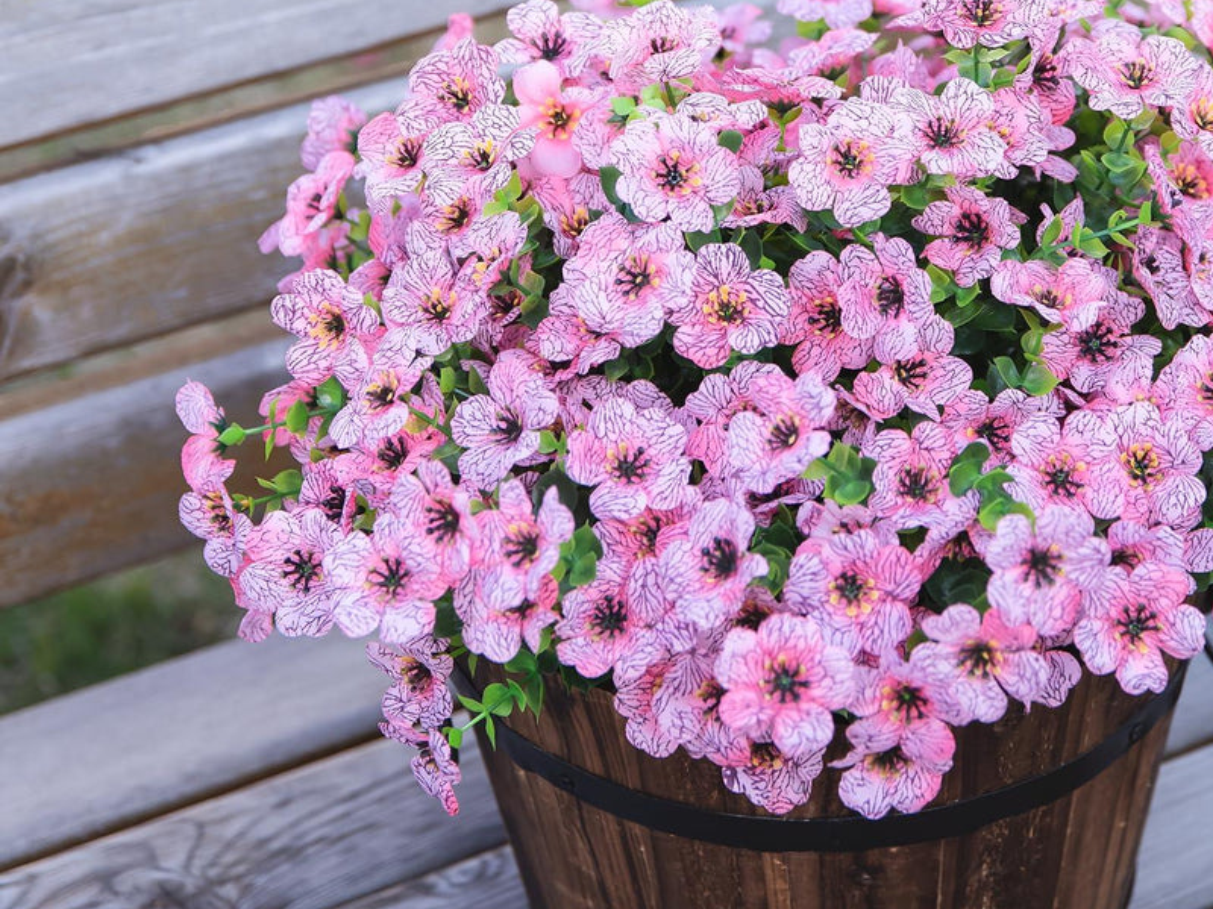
the black metal band on barrel at (845, 824) end-to-end length = 7.6 inches
depth of the wooden barrel planter = 31.2 inches
the black metal band on barrel at (845, 824) depth value = 30.3 inches
the pink flower at (993, 662) estimated length = 1.8 inches
